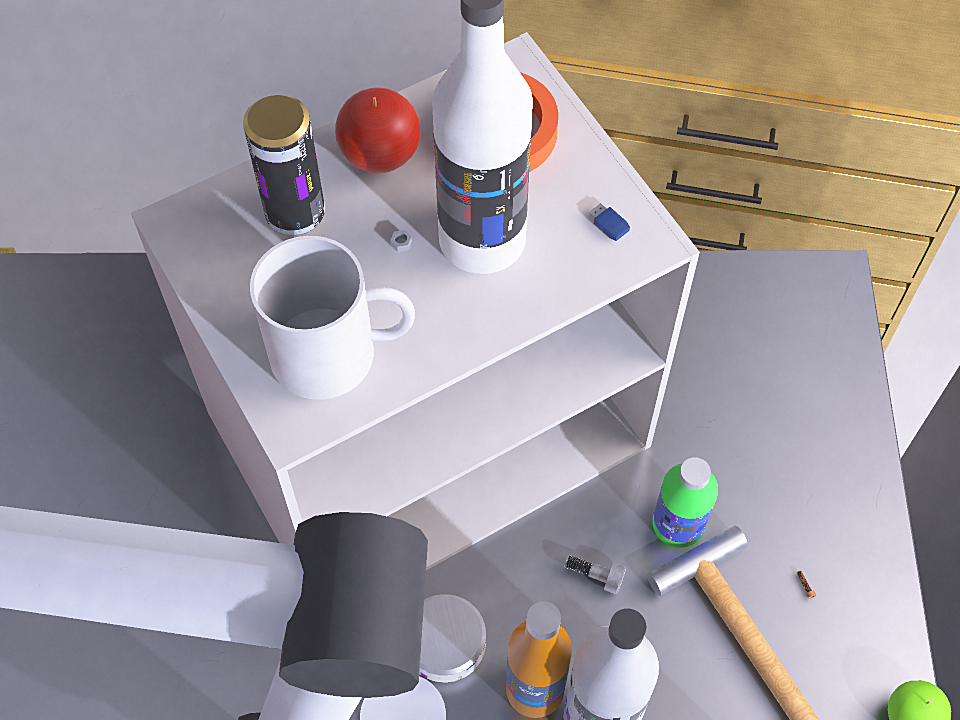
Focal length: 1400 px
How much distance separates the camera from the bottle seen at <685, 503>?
Approximately 1.42 meters
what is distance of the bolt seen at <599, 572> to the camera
Approximately 1.47 meters
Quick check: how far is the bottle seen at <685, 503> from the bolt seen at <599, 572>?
Approximately 0.13 meters
